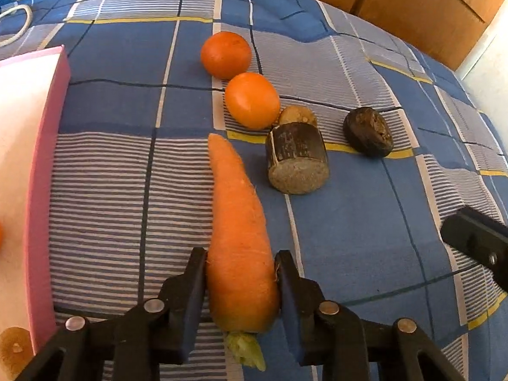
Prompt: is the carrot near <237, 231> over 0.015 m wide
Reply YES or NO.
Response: YES.

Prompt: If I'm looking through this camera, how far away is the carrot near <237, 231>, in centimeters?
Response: 11.2 cm.

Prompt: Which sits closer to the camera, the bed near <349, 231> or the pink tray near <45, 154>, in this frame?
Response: Going with the pink tray.

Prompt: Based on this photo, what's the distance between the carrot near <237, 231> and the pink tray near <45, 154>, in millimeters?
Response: Looks like 108 mm.

